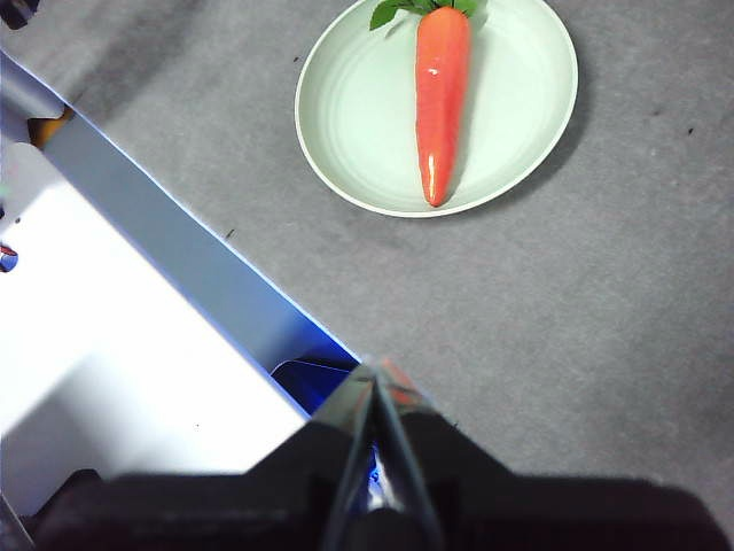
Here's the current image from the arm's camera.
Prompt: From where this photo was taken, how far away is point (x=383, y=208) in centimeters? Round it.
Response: ~35 cm

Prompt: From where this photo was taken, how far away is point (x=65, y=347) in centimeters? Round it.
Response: ~39 cm

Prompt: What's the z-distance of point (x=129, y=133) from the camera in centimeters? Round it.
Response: ~44 cm

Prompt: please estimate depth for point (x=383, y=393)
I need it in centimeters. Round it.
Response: ~11 cm

